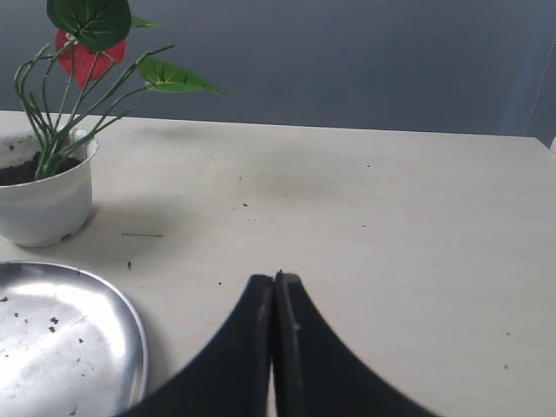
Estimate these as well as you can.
the surface at (281, 147) depth value:
61.5cm.
the surface at (188, 249) observed depth:
42.0cm.
camera range to the pot @ (46, 205):
37.8cm.
point-to-point distance the surface at (19, 30)–the pot @ (46, 205):
72.5cm.
